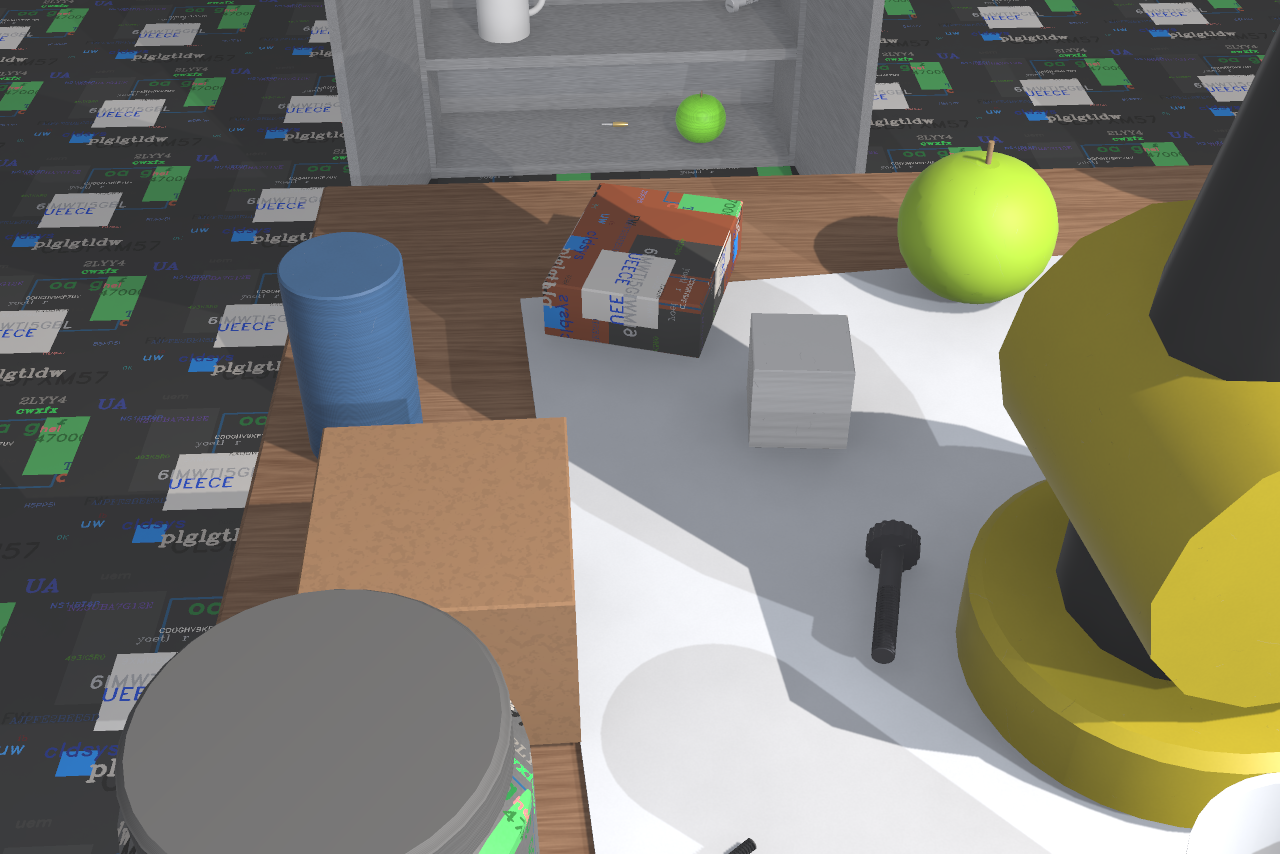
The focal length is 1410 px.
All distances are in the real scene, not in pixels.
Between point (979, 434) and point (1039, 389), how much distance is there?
14.6 centimetres

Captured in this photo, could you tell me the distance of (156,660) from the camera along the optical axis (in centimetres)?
138.9

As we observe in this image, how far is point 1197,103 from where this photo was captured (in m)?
2.31

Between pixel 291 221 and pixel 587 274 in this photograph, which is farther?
pixel 291 221

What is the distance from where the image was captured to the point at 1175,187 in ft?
2.37

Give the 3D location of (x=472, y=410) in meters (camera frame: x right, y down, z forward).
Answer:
(-0.069, -0.007, 0.581)

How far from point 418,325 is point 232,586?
168 mm

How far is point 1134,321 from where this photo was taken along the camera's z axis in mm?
392

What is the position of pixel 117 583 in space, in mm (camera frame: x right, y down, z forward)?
(-544, 163, 1470)

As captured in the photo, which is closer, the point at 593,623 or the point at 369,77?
the point at 593,623

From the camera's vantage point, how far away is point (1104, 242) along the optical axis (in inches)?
16.41

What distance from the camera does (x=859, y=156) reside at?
6.042ft

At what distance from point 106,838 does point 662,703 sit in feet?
3.10

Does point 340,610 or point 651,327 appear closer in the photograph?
point 340,610

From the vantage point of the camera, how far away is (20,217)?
2.04 metres

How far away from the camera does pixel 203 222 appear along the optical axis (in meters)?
2.03

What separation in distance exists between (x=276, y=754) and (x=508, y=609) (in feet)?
0.41

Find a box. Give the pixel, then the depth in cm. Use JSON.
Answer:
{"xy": [644, 270], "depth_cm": 60.8}

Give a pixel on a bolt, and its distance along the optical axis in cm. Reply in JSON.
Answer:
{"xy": [892, 560], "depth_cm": 49.1}
